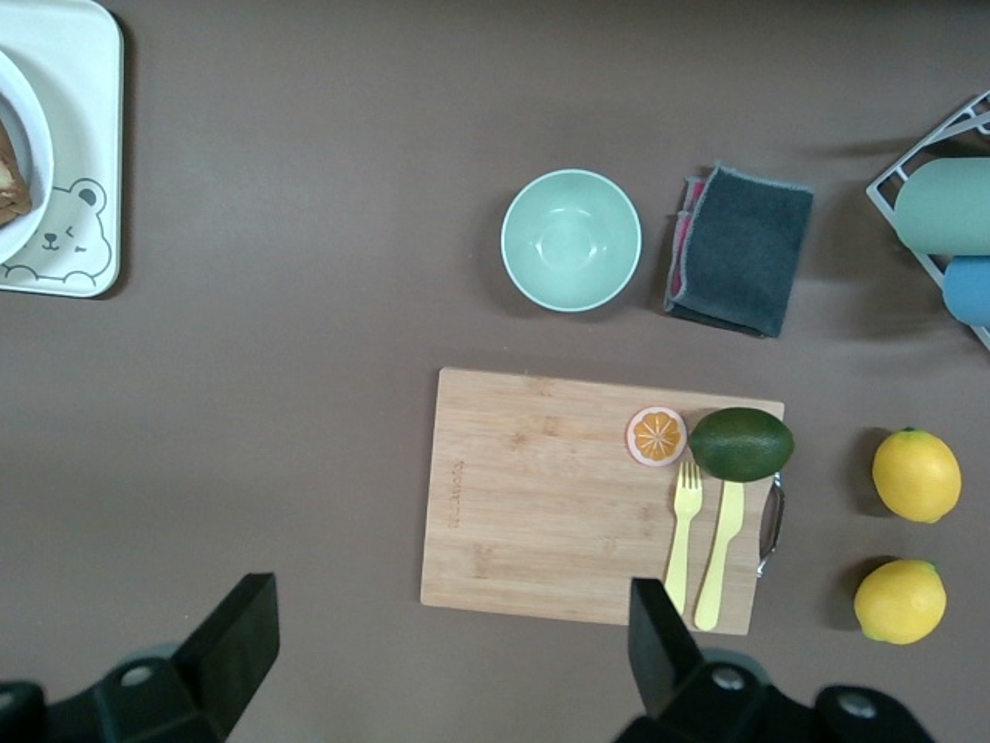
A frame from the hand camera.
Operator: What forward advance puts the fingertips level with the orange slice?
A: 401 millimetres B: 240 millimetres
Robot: A
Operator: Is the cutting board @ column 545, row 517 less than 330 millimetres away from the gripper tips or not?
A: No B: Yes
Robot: A
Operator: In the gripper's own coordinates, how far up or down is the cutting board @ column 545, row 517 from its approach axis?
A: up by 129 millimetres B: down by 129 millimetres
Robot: B
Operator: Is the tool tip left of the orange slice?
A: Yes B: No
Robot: A
